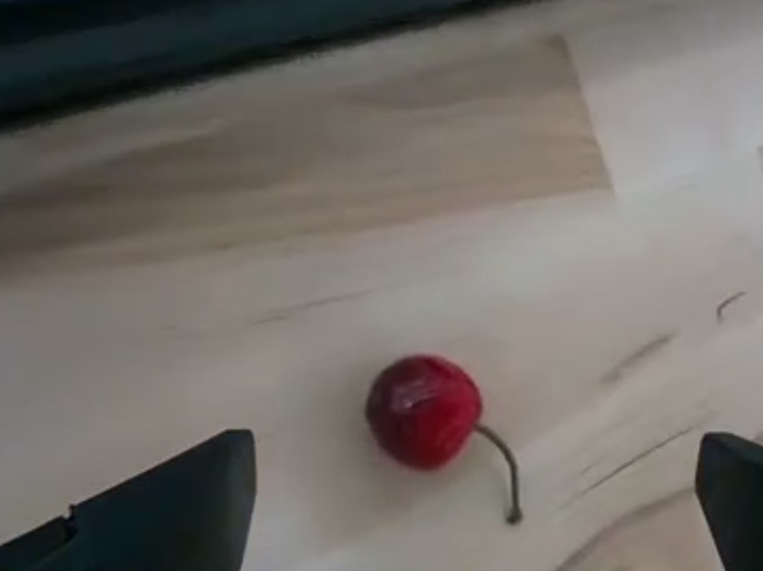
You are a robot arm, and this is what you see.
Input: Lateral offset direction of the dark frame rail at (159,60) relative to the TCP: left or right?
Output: left
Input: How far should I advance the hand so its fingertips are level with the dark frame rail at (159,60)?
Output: 0.035 meters or so.
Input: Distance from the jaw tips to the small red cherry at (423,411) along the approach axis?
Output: Around 0.025 meters forward.
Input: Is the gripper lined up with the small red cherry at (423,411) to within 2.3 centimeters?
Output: yes
